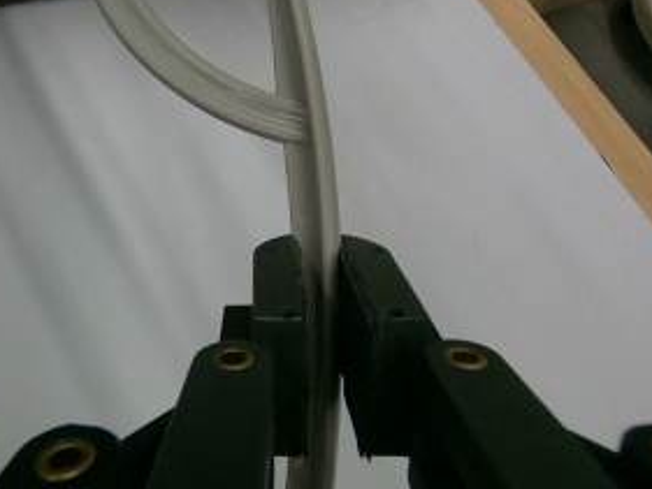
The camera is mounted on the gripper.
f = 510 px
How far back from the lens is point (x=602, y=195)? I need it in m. I'd say 0.411 m.
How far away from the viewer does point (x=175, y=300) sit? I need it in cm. It's roughly 25.4 cm from the lens.
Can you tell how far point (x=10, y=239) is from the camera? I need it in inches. It's about 9.2 in away.
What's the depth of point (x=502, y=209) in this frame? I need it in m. Looks like 0.367 m.
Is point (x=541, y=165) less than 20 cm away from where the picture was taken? no
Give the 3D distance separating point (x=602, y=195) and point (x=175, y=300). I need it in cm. ~33.5 cm
